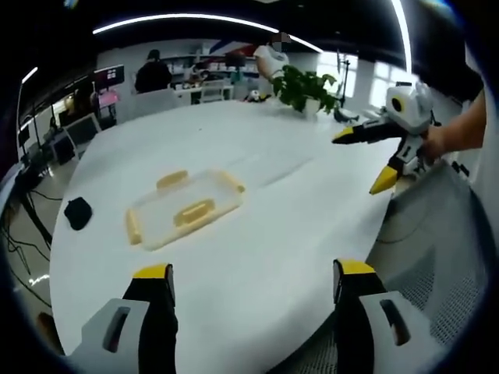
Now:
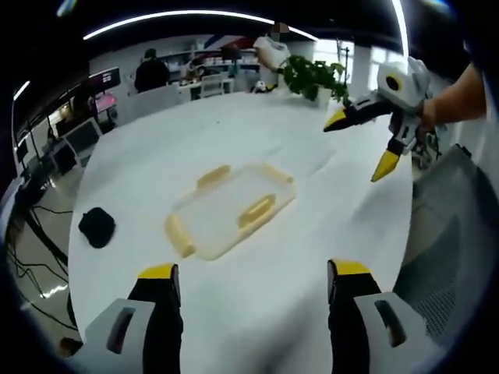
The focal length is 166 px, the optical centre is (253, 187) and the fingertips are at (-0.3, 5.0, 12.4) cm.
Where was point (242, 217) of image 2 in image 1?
[177, 217]
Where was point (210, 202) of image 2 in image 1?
[165, 202]
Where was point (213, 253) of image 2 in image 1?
[151, 244]
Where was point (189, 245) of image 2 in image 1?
[135, 234]
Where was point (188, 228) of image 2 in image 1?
[140, 221]
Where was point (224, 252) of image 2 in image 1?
[162, 245]
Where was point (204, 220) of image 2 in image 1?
[156, 216]
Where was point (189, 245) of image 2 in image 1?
[136, 234]
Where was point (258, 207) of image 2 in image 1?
[194, 210]
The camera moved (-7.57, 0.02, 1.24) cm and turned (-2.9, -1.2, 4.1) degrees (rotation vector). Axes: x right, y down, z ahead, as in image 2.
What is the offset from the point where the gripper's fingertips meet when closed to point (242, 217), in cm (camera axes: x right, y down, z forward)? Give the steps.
In image 1: (177, 217)
Lens distortion: too large to triangulate
Estimated depth ≈ 18.2 cm
Right of the camera = (x − centre x) × depth ÷ focal length = (242 − 253) × 18.2 ÷ 166 = -1.2 cm
Down from the camera = (y − centre y) × depth ÷ focal length = (217 − 187) × 18.2 ÷ 166 = 3.3 cm
From the fingertips = (right, down, depth) − fingertips = (-1.2, 3.3, 18.2) − (-0.3, 5.0, 12.4) = (-0.9, -1.7, 5.8) cm
Between the fingers? no
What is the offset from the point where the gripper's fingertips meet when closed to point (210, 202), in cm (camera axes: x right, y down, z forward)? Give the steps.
In image 1: (165, 202)
Lens distortion: too large to triangulate
Estimated depth ≈ 24.1 cm
Right of the camera ≈ -6.5 cm
Down from the camera ≈ 2.2 cm
From the fingertips = (right, down, depth) − fingertips = (-6.5, 2.2, 24.1) − (-0.3, 5.0, 12.4) = (-6.2, -2.8, 11.7) cm
Between the fingers? no
